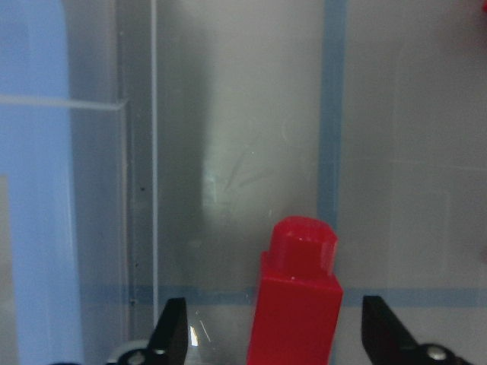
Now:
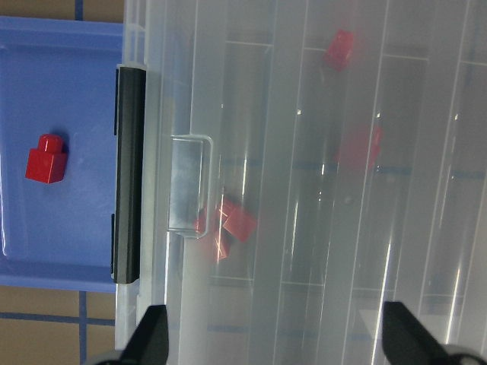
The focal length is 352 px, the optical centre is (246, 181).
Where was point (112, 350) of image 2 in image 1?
out of view
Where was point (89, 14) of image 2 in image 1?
out of view
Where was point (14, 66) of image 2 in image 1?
out of view
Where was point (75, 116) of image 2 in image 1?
out of view
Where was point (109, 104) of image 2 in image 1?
out of view
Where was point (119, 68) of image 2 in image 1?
out of view
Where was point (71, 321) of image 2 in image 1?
out of view
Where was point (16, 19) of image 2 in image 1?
out of view
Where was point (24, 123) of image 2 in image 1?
out of view
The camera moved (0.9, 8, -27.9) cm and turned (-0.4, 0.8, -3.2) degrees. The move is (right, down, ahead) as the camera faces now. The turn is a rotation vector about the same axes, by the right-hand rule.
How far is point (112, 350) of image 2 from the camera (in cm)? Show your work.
Match in image 1: out of view, so can't triangulate
Depth ~ 47.7 cm
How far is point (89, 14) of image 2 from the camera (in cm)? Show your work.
Match in image 1: out of view, so can't triangulate
Depth ~ 42.5 cm
